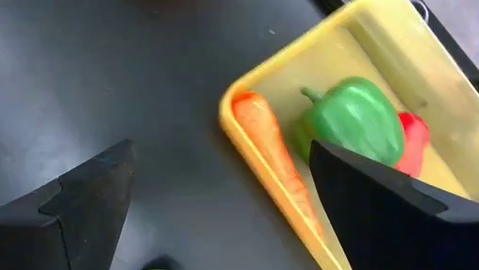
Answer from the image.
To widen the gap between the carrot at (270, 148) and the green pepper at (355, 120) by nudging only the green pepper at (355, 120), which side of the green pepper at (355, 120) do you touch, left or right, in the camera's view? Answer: left
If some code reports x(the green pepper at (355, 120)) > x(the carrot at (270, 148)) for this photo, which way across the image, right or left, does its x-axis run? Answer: right
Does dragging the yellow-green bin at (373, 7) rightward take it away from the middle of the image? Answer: yes
